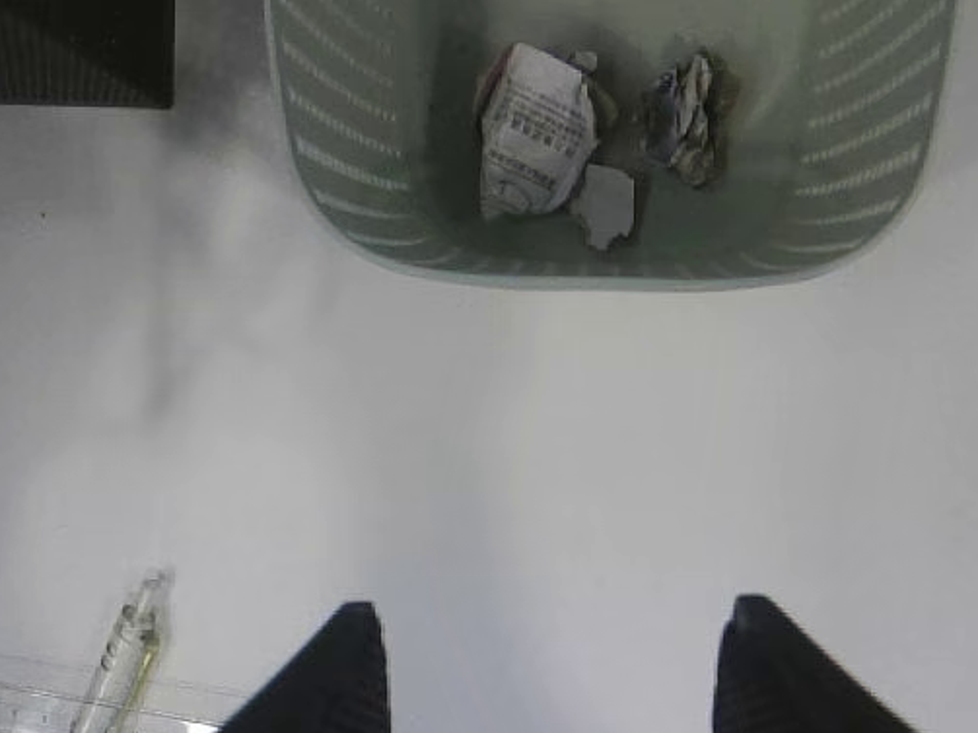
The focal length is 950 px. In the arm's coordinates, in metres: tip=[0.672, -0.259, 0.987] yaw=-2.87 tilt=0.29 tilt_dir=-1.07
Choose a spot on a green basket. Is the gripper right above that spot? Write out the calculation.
Green basket: pixel (842, 72)
Where the gripper would land: (573, 422)
Offset right in the image ~ 0.078 m
Offset up in the image ~ 0.104 m
Image right, in the arm's axes = (cos(yaw), sin(yaw)) = (cos(-2.87), sin(-2.87)) = (-0.963, -0.268)
Image up, in the arm's axes = (-sin(yaw), cos(yaw)) = (0.268, -0.963)
Move = offset right * image right + offset up * image up = 0.078 * (-0.963, -0.268) + 0.104 * (0.268, -0.963) = (-0.047, -0.121) m
Target = tip + move = (0.672, -0.259) + (-0.047, -0.121) = (0.625, -0.380) m
Length of the move = sqrt((-0.047)**2 + (-0.121)**2) = 0.130 m
Lined up (within 0.02 m)? 0.130 >= 0.02, so no
